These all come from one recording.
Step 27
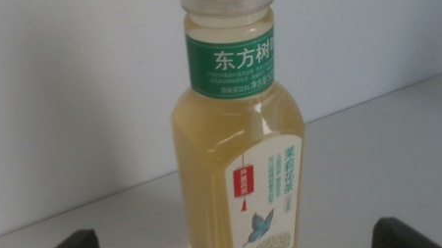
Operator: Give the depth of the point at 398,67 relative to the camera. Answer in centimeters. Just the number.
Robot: 47.5
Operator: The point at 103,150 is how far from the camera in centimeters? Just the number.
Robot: 36.2
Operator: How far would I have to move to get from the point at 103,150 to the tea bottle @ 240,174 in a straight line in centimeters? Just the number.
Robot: 18.0
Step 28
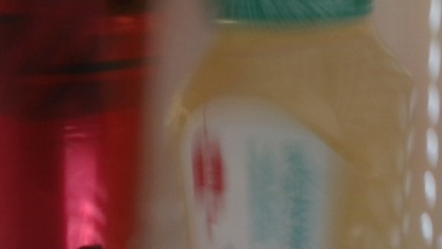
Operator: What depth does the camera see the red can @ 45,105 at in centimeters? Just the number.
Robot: 19.0
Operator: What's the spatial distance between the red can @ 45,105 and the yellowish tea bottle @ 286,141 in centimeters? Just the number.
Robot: 8.2
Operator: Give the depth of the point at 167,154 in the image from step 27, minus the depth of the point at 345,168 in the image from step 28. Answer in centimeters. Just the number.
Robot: 19.6
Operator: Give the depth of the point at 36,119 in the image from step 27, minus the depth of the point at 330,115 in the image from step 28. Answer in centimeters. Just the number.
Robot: 12.6
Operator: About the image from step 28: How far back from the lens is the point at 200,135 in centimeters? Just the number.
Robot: 18.5
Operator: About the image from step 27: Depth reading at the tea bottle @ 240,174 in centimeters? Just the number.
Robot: 21.6
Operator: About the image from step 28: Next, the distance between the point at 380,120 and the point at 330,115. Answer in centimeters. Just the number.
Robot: 1.8
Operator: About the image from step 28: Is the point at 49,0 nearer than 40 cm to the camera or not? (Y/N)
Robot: Y
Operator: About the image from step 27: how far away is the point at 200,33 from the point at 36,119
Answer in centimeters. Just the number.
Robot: 18.1
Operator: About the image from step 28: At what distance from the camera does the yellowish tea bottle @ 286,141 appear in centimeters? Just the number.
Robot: 18.4
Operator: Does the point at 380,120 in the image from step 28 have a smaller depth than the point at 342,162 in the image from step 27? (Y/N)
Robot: Y
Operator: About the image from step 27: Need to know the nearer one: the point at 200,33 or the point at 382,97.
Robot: point at 200,33
